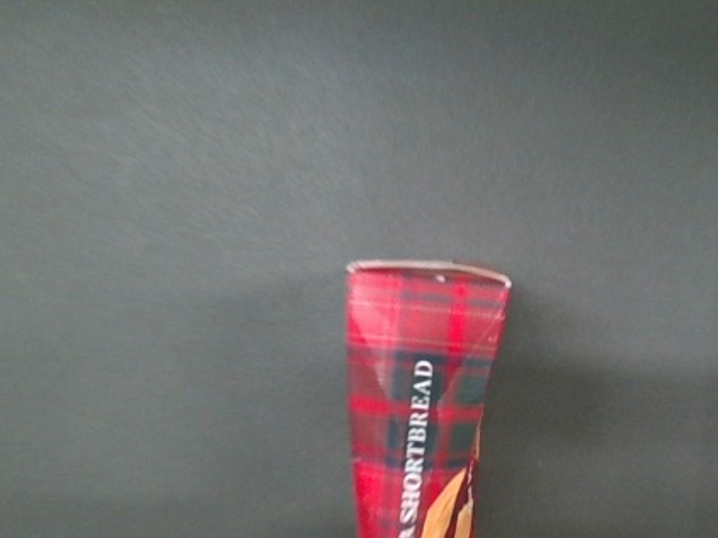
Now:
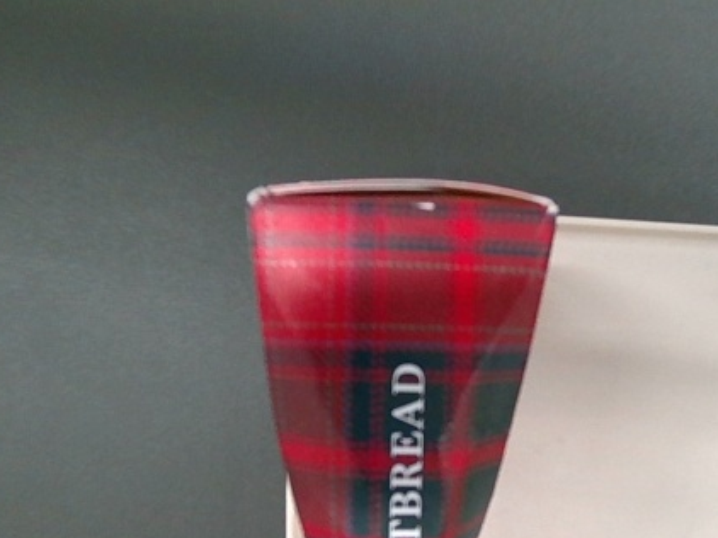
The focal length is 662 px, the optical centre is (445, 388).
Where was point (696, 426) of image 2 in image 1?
out of view
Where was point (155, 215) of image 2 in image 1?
[667, 17]
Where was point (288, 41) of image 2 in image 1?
out of view
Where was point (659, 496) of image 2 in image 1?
out of view
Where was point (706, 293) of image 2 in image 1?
out of view
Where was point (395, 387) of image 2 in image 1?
moved
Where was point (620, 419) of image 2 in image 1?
out of view
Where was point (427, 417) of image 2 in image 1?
moved
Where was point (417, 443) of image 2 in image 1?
moved
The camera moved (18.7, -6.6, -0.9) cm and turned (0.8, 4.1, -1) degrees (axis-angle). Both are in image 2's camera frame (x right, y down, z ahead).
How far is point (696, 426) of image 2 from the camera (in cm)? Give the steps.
Match in image 1: out of view, so can't triangulate
Depth by eye: about 30.6 cm
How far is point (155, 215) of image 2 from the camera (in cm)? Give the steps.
Match in image 1: (667, 17)
Lens distortion: small
Without the rotation = (667, 17) rotated by (-0.8, -4.1, 1) degrees = (620, 40)
Parallax in x = 620 - 155 = 465 px
Pixels from centre = 620 - 445 = 175 px
Depth = (focal length * move right - pixels from centre * move ahead) / parallax = (662 * 18.7 - 175 * (-0.9)) / 465 = (12379.4 - (-157.5)) / 465 = 12536.9 / 465 = 27.0 cm
